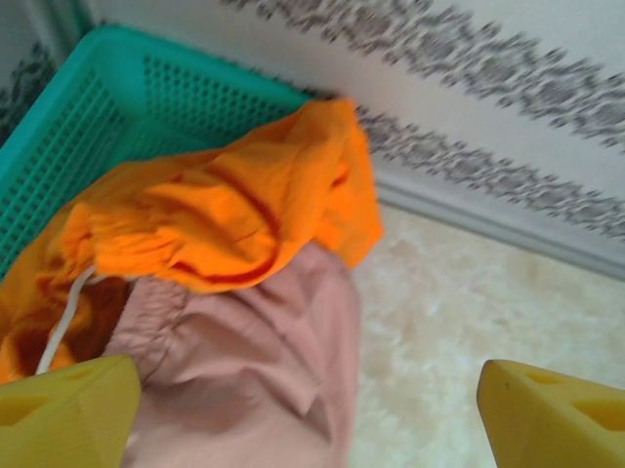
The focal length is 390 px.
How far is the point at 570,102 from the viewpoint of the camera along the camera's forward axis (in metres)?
0.348

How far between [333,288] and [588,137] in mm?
301

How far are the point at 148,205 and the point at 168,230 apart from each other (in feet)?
0.140

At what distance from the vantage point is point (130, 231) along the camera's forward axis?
0.242m

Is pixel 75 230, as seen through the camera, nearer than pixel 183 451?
No

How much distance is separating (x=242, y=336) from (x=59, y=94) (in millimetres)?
271

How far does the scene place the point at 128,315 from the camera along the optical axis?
272 millimetres

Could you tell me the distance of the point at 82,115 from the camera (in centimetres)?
37.0

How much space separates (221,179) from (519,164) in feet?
1.131

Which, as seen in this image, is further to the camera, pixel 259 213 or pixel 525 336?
pixel 525 336

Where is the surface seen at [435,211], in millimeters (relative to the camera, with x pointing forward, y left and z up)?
(519, -174, 35)

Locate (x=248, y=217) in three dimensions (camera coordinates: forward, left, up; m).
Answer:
(0.272, 0.041, 0.014)

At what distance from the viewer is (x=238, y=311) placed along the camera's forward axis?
0.290 meters

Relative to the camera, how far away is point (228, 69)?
1.272 feet

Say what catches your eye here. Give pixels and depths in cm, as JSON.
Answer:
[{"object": "pink shorts", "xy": [244, 370], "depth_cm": 26.9}, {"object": "teal basket", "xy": [89, 117], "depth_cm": 38.5}, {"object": "white drawstring", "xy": [61, 330], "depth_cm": 24.0}]

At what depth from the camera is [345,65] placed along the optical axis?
368 mm

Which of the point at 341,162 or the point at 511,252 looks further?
the point at 511,252

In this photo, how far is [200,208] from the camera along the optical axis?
0.276 meters
